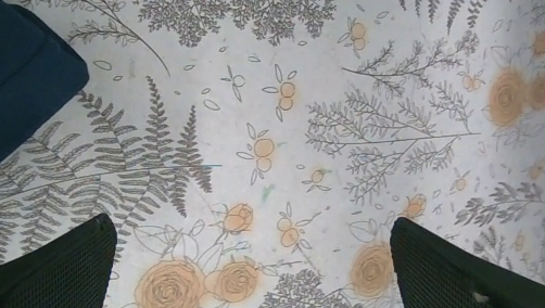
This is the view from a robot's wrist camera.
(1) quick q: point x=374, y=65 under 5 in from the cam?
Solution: nope
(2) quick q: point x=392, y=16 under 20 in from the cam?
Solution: yep
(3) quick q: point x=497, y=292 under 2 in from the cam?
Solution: nope
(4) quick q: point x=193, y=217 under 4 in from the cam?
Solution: nope
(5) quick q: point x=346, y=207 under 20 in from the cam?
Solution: yep
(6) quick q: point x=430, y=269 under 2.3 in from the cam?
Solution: nope
